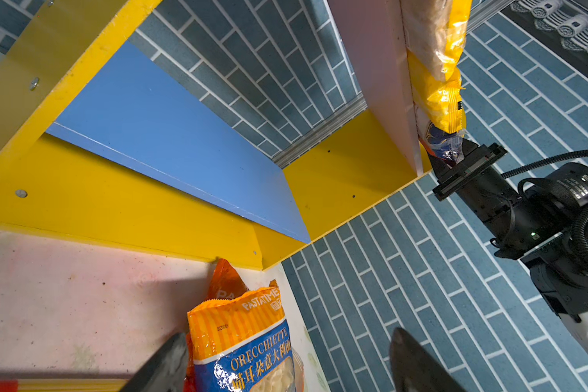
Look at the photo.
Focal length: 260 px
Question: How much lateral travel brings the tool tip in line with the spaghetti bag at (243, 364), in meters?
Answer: Left by 0.050 m

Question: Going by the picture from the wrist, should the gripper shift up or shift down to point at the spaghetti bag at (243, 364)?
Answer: Down

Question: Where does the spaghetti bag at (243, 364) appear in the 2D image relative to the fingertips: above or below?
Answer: Below

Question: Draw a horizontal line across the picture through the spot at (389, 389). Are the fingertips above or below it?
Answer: Above

